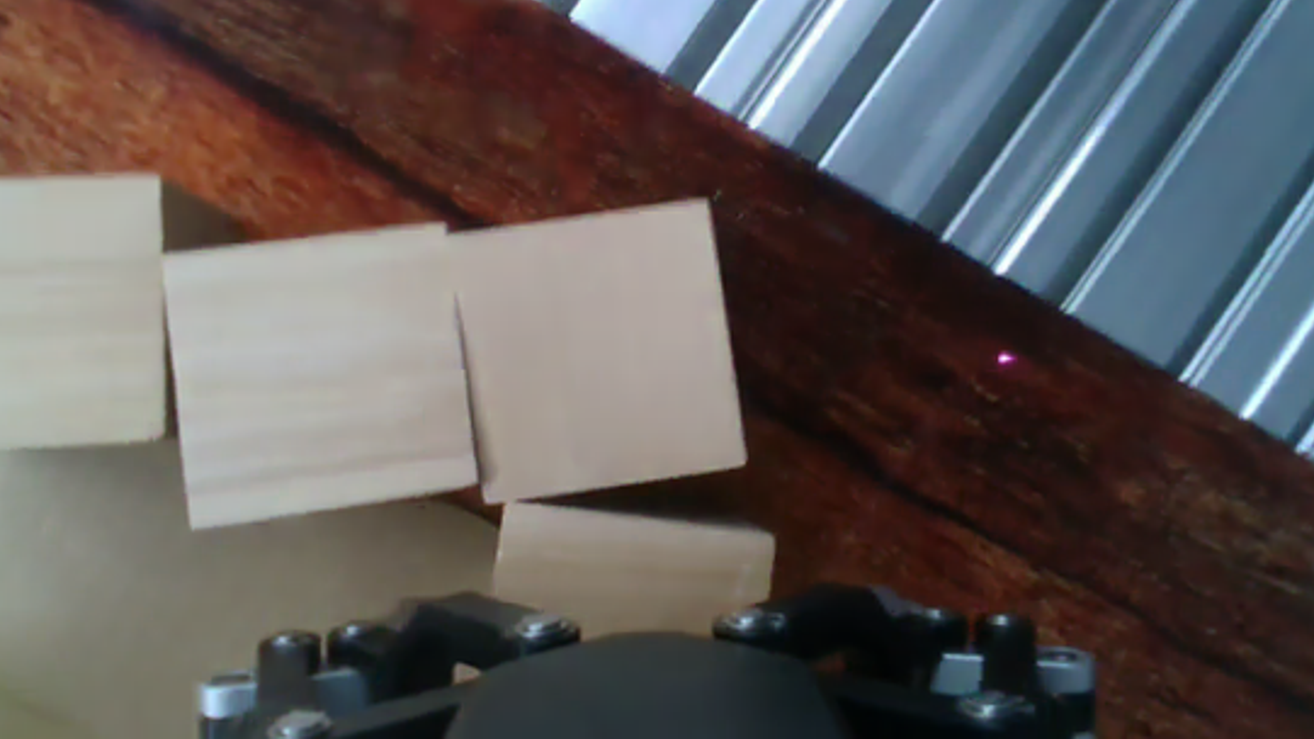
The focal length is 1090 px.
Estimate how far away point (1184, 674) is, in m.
0.304
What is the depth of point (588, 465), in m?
0.239
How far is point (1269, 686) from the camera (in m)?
0.305
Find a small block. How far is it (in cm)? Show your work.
Location: (309, 322)
Edges: (177, 391), (459, 359)
Size in pixels = √((459 - 177)² + (391 - 359)²) = 284 px
True size ≈ 5.9 cm
Depth = focal length × true size / size in pixels = 1090 × 5.9 / 284 = 22.6 cm
